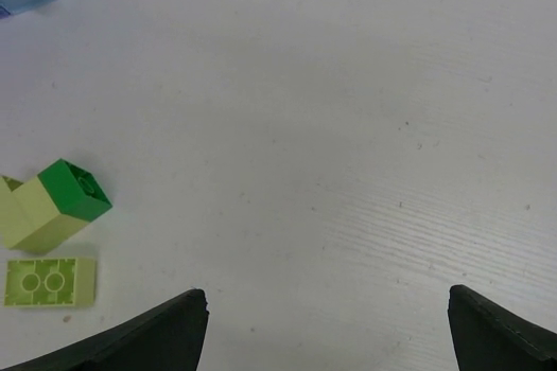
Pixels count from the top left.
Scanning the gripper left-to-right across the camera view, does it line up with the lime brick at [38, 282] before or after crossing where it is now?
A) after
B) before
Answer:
B) before
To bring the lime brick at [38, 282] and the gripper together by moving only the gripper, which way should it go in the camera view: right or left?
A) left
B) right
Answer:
A) left
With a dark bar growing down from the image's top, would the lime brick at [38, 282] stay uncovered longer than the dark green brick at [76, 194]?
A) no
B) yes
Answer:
B) yes
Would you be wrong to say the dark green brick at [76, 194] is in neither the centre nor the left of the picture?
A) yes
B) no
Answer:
A) yes
